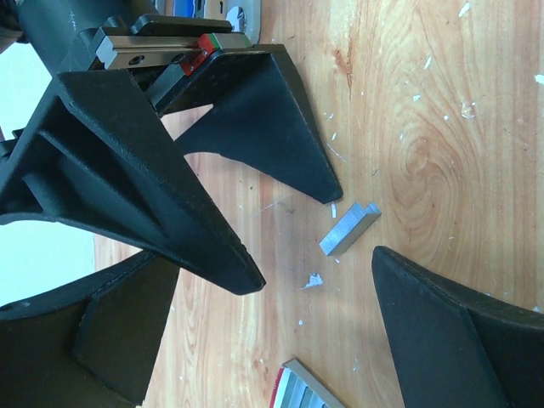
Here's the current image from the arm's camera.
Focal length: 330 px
So how far away from us is point column 467, row 263 in this picture in cm? No need to be exact. Maybe 13 cm.
So how far away from us is point column 87, row 150 in this picture in cm? No need to be exact. Maybe 10 cm.
So how far away from us is point column 224, row 50 in this picture in cm? No need to be exact. Maybe 14 cm.
So how far away from us is point column 284, row 347 in this picture in cm? No need to be exact. Maybe 20 cm.
So how far away from us is point column 418, row 303 in this picture in cm? No need to be exact. Maybe 10 cm.
So how far away from us is point column 365, row 154 in this picture in cm? No need to be exact. Maybe 16 cm.
Work out how far point column 121, row 189 is from the camera's viewpoint. Answer in cm. No need to be exact. 11 cm from the camera.
